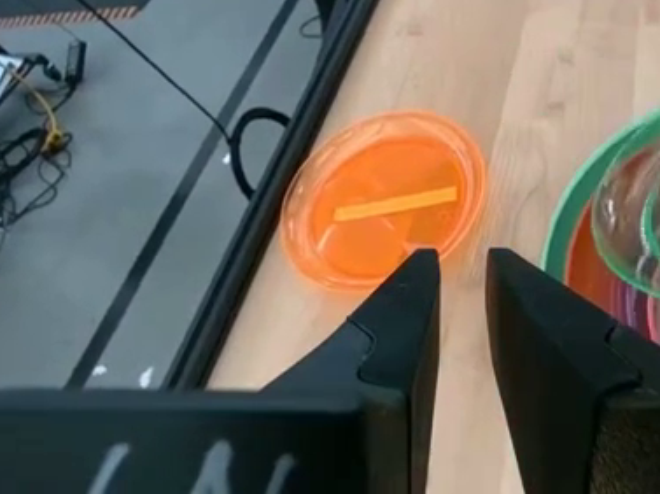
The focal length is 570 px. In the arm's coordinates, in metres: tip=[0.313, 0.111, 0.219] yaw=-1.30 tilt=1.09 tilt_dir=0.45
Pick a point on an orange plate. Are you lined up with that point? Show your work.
Orange plate: at (386, 193)
Spot straight below the gripper: below the picture
Offset right in the picture ≈ -0.105 m
Offset up in the picture ≈ 0.220 m
Picture right, in the arm's axes = (cos(yaw), sin(yaw)) = (cos(-1.30), sin(-1.30)) = (0.267, -0.964)
Picture up, in the arm's axes = (-sin(yaw), cos(yaw)) = (0.964, 0.267)
Move = offset right × picture right + offset up × picture up = -0.105 × (0.267, -0.964) + 0.220 × (0.964, 0.267) = (0.184, 0.160) m
New position = tip + move = (0.313, 0.111) + (0.184, 0.160) = (0.497, 0.271) m
Length of the move = √(0.184² + 0.160²) = 0.244 m
Lined up (within 0.02 m)? 0.244 ≥ 0.02, so no
